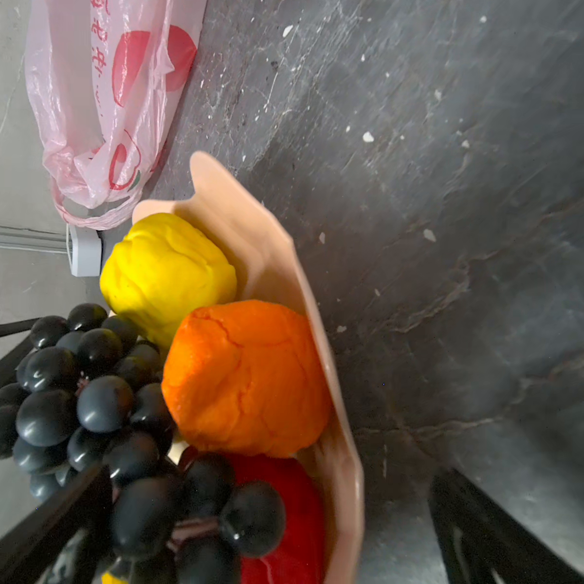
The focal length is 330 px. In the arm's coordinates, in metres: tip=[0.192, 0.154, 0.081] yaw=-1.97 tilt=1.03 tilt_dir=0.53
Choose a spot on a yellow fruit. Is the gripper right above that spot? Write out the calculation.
Yellow fruit: pixel (163, 273)
Spot straight below the gripper: (406, 426)
Offset right in the image ~ -0.083 m
Offset up in the image ~ 0.064 m
Image right, in the arm's axes = (cos(yaw), sin(yaw)) = (cos(-1.97), sin(-1.97)) = (-0.389, -0.921)
Image up, in the arm's axes = (-sin(yaw), cos(yaw)) = (0.921, -0.389)
Move = offset right * image right + offset up * image up = -0.083 * (-0.389, -0.921) + 0.064 * (0.921, -0.389) = (0.091, 0.052) m
Target = tip + move = (0.192, 0.154) + (0.091, 0.052) = (0.283, 0.206) m
Length of the move = sqrt(0.091**2 + 0.052**2) = 0.105 m
Lined up (within 0.02 m)? 0.105 >= 0.02, so no
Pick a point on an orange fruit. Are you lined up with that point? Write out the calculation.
Orange fruit: pixel (249, 374)
Spot straight below the gripper: (406, 426)
Offset right in the image ~ -0.012 m
Offset up in the image ~ 0.026 m
Image right, in the arm's axes = (cos(yaw), sin(yaw)) = (cos(-1.97), sin(-1.97)) = (-0.389, -0.921)
Image up, in the arm's axes = (-sin(yaw), cos(yaw)) = (0.921, -0.389)
Move = offset right * image right + offset up * image up = -0.012 * (-0.389, -0.921) + 0.026 * (0.921, -0.389) = (0.029, 0.001) m
Target = tip + move = (0.192, 0.154) + (0.029, 0.001) = (0.221, 0.155) m
Length of the move = sqrt(0.029**2 + 0.001**2) = 0.029 m
Lined up (within 0.02 m)? 0.029 >= 0.02, so no
